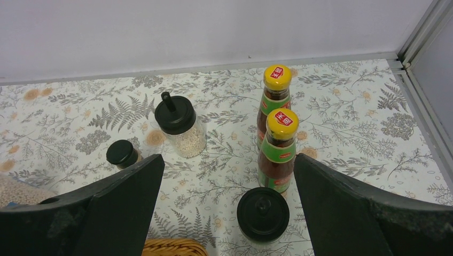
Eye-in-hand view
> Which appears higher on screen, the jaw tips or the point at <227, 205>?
the jaw tips
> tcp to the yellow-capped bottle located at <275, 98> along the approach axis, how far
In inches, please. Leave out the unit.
5.3
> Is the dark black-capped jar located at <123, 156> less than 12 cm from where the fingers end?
no
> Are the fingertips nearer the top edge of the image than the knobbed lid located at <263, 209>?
yes
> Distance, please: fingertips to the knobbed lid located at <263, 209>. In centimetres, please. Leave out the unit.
14.1
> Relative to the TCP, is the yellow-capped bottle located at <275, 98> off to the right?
yes
